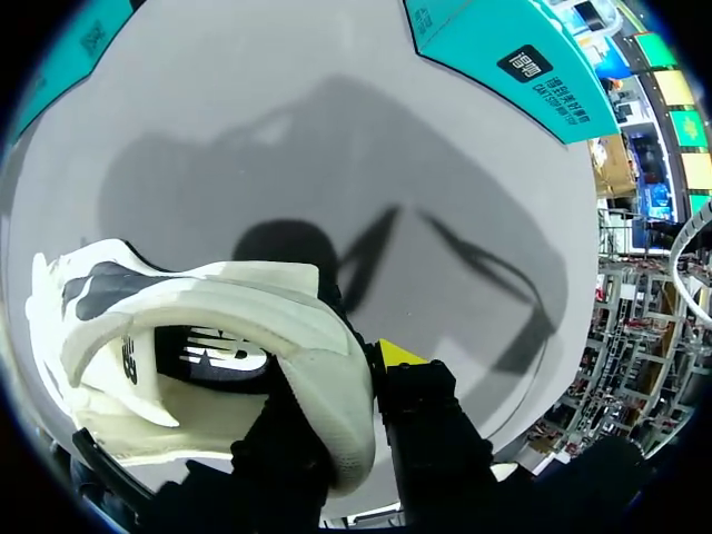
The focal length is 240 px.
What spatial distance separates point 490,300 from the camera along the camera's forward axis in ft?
0.72

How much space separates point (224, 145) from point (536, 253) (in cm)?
35.8

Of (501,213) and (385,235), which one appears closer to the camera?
(385,235)

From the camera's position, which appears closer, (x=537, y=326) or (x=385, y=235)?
(x=385, y=235)

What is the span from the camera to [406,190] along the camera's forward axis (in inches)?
7.10

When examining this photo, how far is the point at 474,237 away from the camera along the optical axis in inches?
8.13

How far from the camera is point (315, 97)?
15.2cm

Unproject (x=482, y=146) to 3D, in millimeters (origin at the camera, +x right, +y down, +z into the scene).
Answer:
(129, -116, 208)

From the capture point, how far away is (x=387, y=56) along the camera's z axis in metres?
0.17

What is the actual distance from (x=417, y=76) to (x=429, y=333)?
0.25m

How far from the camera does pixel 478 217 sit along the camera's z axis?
20.8cm

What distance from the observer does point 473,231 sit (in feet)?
0.68

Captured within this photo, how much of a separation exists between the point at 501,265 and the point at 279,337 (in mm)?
236

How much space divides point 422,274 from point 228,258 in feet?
0.48

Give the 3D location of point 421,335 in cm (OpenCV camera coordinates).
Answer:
(5.2, 6.9, 19.2)

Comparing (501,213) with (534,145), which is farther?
(534,145)

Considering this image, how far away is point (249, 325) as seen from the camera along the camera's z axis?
0.219ft

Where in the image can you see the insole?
[206,353]
